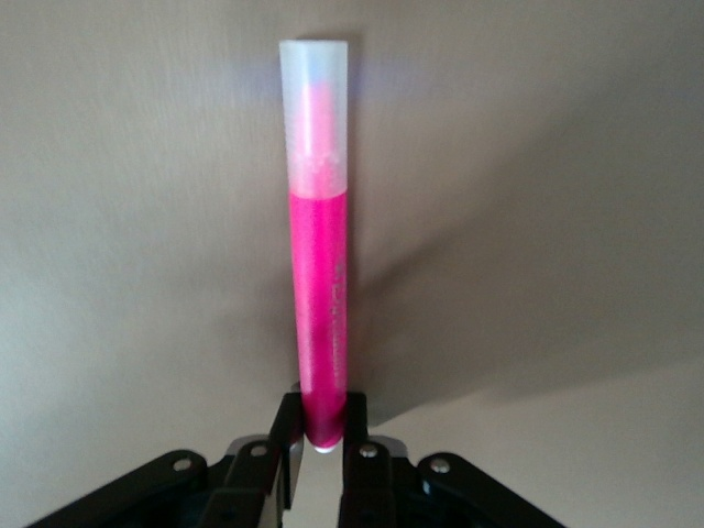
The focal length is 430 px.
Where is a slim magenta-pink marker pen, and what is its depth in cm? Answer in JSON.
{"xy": [314, 65], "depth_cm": 9.5}
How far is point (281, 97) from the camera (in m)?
0.112
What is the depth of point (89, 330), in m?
0.159
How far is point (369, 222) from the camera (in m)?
0.127
